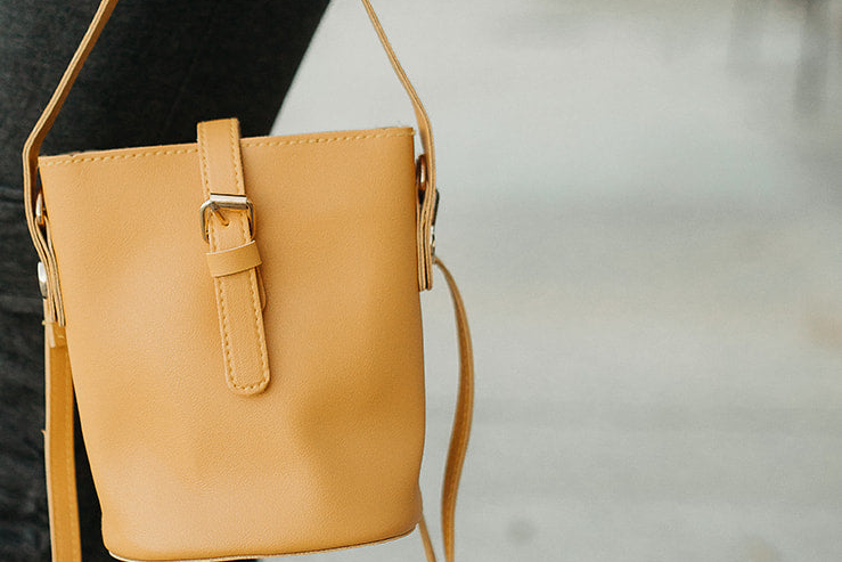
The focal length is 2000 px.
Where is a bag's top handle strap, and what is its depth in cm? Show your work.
Pixel: (104, 19)
Opposite edges: (49, 100), (418, 92)
Span in pixels = √((418 - 49)² + (100 - 92)²) = 369 px
True span ≈ 15.0 cm
Depth = focal length · true span / span in pixels = 2000 · 15.0 / 369 = 81.3 cm
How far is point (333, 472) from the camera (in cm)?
83.4
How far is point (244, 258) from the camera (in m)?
0.809
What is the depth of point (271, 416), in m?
0.826
